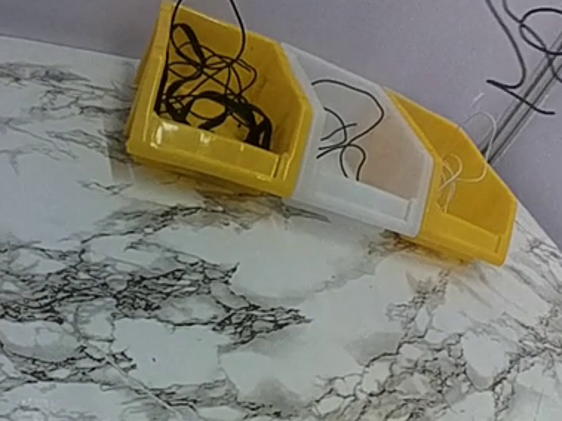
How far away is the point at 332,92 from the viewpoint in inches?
19.57

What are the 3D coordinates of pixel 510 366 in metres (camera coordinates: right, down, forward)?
(0.196, 0.128, 0.380)

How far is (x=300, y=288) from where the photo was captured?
1.078ft

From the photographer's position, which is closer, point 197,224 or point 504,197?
point 197,224

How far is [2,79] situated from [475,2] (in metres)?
0.597

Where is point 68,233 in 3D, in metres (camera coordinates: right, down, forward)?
(-0.120, 0.012, 0.267)

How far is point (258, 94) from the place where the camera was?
444 millimetres

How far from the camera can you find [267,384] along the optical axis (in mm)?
254

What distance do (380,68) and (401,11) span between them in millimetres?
86

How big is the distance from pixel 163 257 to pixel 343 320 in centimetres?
12.4

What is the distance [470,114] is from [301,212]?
516 millimetres

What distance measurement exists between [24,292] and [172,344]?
0.080 meters

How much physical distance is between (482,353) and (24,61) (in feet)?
1.504

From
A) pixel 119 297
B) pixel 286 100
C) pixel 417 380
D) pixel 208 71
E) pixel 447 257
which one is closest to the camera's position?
pixel 119 297

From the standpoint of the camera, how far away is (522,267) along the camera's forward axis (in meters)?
0.553

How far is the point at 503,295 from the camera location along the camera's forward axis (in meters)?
0.472

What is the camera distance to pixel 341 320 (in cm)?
32.3

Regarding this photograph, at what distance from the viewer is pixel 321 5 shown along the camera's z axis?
1.806 feet

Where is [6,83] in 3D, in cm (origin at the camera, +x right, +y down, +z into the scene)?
(-21.4, -10.3, 34.6)

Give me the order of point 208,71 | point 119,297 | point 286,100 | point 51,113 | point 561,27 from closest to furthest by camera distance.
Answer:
point 119,297, point 51,113, point 286,100, point 208,71, point 561,27

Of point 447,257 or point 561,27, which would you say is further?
point 561,27

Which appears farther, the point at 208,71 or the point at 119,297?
the point at 208,71

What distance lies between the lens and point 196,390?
231 mm
